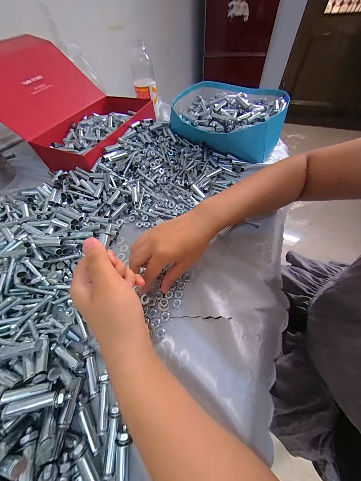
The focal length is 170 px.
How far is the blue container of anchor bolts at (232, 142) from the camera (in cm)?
45.1
